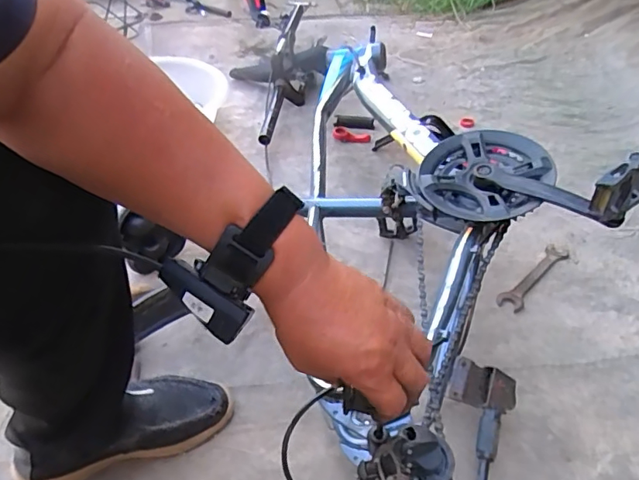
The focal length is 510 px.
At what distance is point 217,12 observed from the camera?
71.86 inches

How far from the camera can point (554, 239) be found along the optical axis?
95.0cm

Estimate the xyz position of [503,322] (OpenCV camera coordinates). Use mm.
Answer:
(297, 132, 825)

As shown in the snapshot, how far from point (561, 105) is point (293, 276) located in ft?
3.707

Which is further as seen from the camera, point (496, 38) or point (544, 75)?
point (496, 38)

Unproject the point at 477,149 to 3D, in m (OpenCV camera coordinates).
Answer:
(0.229, -0.132, 0.746)

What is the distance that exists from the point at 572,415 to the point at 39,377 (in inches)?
25.96

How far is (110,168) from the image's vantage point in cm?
31.2

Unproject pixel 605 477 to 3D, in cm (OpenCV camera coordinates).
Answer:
(35.9, 29.8, 64.2)

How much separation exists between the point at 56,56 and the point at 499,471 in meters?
0.646

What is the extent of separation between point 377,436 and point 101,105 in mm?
373

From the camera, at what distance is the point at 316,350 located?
350 mm

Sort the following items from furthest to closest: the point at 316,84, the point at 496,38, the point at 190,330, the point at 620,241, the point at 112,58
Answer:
the point at 496,38 > the point at 316,84 > the point at 620,241 > the point at 190,330 > the point at 112,58

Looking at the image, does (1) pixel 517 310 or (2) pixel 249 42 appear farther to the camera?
(2) pixel 249 42

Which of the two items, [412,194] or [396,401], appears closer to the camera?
[396,401]

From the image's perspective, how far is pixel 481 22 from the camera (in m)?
1.635

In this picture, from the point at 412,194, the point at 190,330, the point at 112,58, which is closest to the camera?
the point at 112,58

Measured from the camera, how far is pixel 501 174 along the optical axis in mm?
687

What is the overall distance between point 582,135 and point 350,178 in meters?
0.542

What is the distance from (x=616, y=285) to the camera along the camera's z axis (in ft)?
2.830

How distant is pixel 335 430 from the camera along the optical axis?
671 mm

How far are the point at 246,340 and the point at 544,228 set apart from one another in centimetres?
59.5

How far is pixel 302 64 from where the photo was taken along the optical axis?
1.328m
